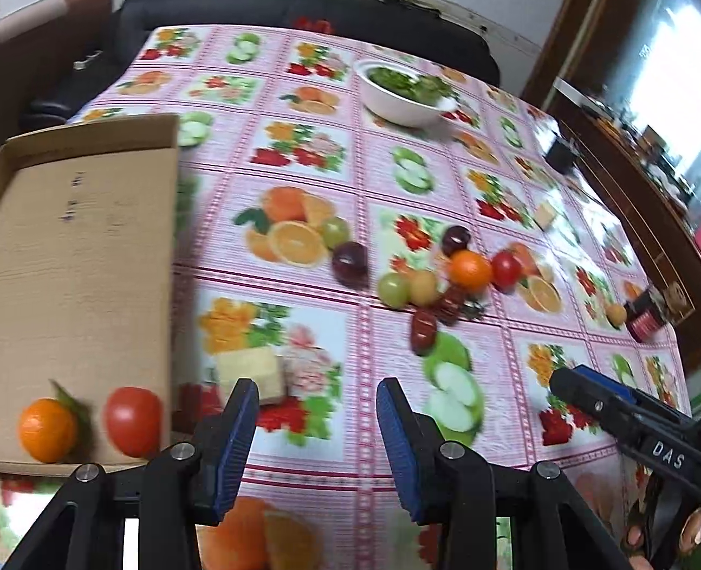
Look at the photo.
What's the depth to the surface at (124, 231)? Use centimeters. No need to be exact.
Around 20 centimeters.
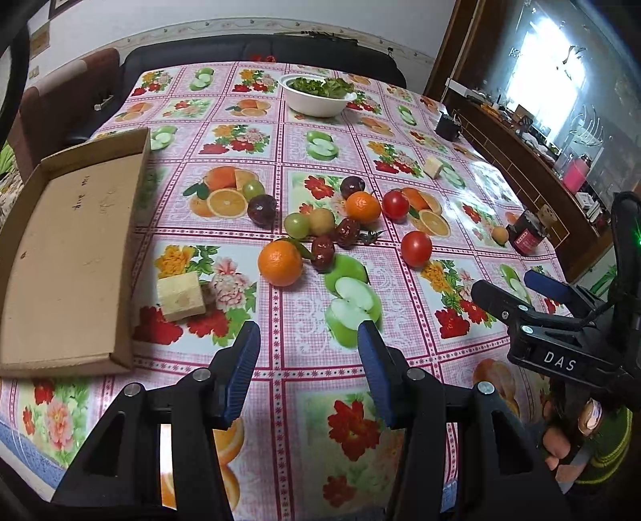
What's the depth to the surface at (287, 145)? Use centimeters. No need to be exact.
Around 32 centimeters.
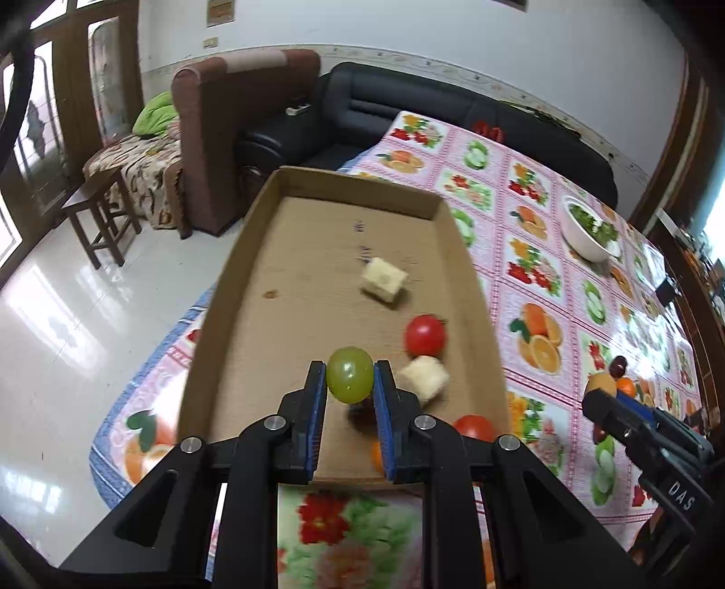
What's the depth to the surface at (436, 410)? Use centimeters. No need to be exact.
Around 19 centimeters.
